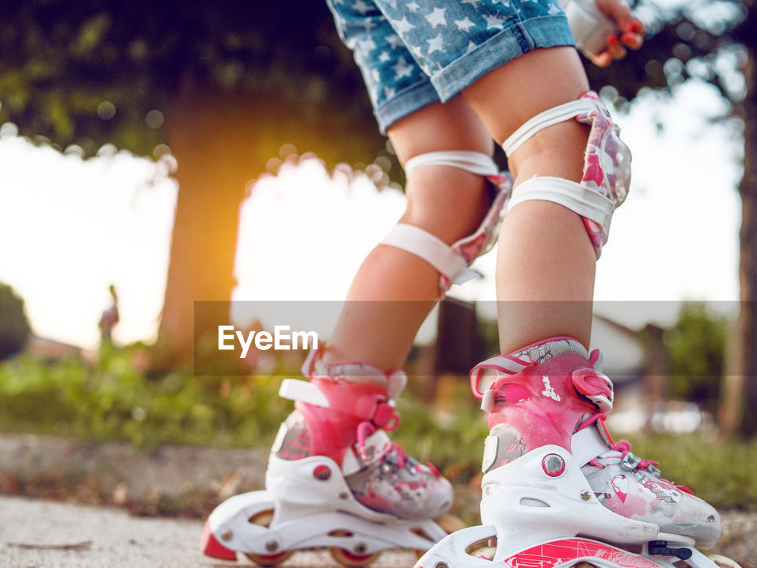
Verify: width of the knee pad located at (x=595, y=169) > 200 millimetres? no
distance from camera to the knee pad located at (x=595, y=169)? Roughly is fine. 785 millimetres
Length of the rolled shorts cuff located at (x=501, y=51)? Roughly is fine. 146 millimetres
